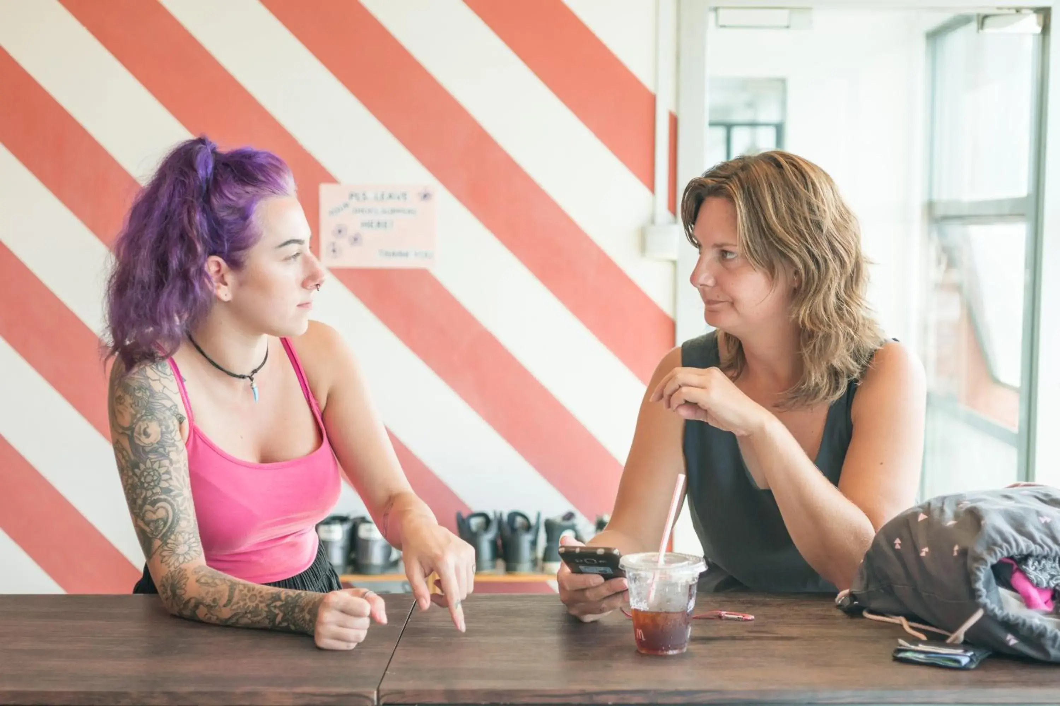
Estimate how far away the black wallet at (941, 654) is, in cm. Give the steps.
Edge pixels: (894, 649), (986, 657)
Physical size ≈ 11.2 cm
Size in pixels = √((986 − 894)² + (657 − 649)²) = 92 px
Focal length ≈ 1030 px
Distance = focal length × physical size / size in pixels = 1030 × 11.2 / 92 = 125.4 cm
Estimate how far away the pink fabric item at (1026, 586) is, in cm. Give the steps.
Edge pixels: (1000, 561), (1053, 602)
Physical size ≈ 8.3 cm
Size in pixels = √((1053 − 1000)² + (602 − 561)²) = 67 px
Distance = focal length × physical size / size in pixels = 1030 × 8.3 / 67 = 127.6 cm
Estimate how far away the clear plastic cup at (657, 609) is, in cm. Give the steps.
Edge pixels: (665, 553), (665, 655)
Physical size ≈ 12.8 cm
Size in pixels = 655 − 553 = 102 px
Distance = focal length × physical size / size in pixels = 1030 × 12.8 / 102 = 129.3 cm
